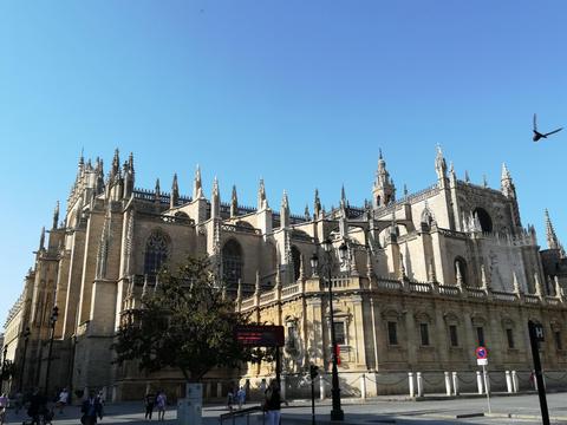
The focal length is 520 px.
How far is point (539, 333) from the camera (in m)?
9.52
